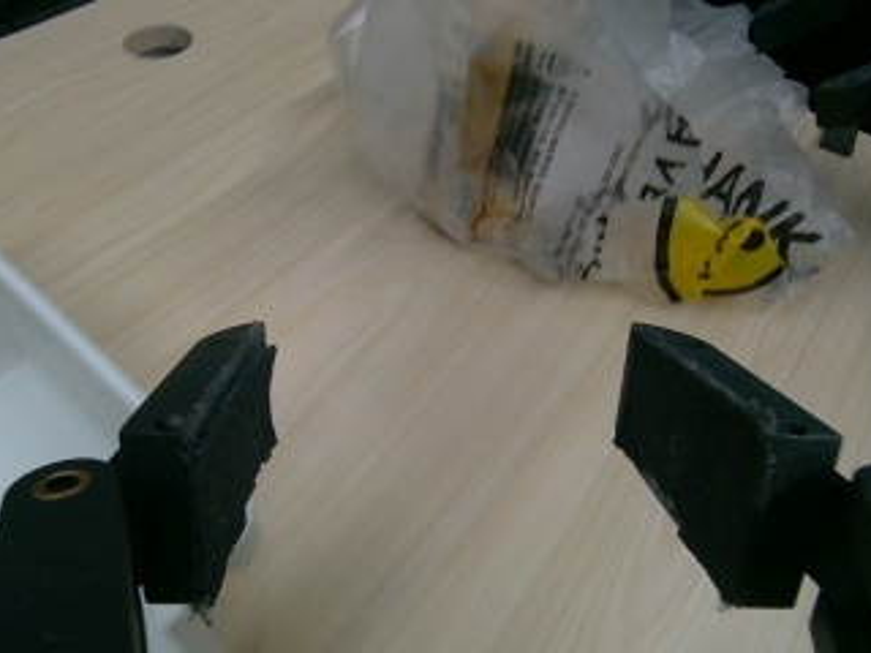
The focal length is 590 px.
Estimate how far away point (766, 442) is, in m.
0.07
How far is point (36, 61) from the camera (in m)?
0.41
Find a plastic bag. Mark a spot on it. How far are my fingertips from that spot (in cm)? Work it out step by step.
Where the fingertips would meet: at (445, 366), depth ≈ 11.4 cm
Plastic bag: at (572, 129), depth ≈ 27.2 cm
Forward = object depth − fingertip depth = 27.2 − 11.4 = 15.8 cm
Right of the fingertips ≈ 7.2 cm
Down from the fingertips ≈ -9.9 cm
Distance = √(forward² + right² + down²) = √(15.8² + 7.2² + (-9.9)²) = 20.0 cm
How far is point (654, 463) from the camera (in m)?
0.09
